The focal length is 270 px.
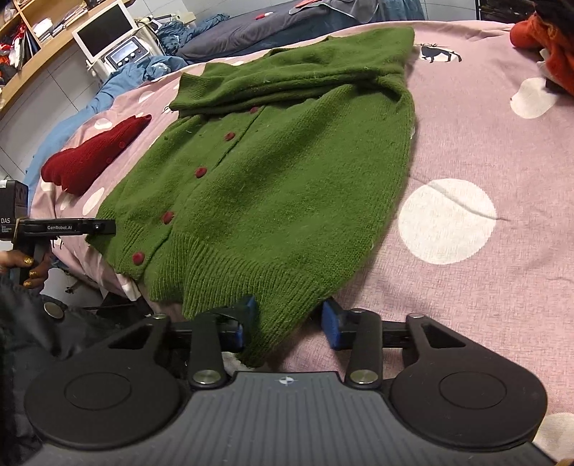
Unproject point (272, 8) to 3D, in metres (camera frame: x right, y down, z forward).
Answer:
(-0.123, -1.480, 1.264)

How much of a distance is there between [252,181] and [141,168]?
22.2cm

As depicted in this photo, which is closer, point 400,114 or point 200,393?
point 200,393

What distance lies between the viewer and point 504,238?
0.407 ft

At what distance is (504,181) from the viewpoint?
14.3 cm

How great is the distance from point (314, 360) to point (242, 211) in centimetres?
12.4

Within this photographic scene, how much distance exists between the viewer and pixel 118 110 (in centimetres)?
74.1

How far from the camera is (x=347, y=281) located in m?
0.134

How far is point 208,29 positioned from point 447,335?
2.440 metres

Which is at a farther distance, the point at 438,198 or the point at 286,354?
the point at 438,198

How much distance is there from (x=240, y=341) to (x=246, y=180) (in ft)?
0.489

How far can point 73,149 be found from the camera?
1.601ft

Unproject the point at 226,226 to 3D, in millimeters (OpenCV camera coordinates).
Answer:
(-50, -6, 198)

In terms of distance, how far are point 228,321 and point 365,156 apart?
6.47 inches

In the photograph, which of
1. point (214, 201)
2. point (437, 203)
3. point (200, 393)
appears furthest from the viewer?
point (214, 201)

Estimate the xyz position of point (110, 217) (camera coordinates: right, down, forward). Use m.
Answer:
(-0.225, -0.021, 0.276)

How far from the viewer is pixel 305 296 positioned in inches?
4.99

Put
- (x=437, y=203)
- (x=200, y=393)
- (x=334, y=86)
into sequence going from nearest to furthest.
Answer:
(x=200, y=393)
(x=437, y=203)
(x=334, y=86)

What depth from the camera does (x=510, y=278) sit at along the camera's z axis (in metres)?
0.110

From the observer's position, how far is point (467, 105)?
0.663ft

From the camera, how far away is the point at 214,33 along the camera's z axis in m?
1.319

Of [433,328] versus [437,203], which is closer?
[433,328]

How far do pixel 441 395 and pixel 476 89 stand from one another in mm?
308
